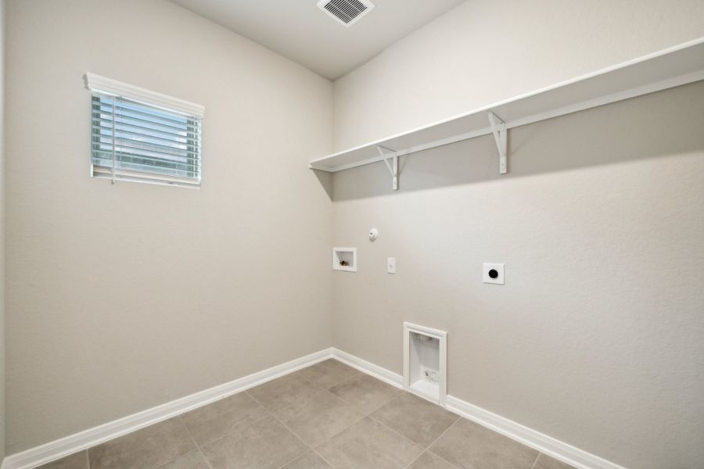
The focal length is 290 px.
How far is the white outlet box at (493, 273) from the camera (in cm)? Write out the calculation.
Opposite edges: (493, 262), (493, 284)
Real span: about 13.9 cm
Apparent span = 284 - 262 = 22 px
Depth = focal length * real span / apparent span = 290 * 13.9 / 22 = 183.2 cm
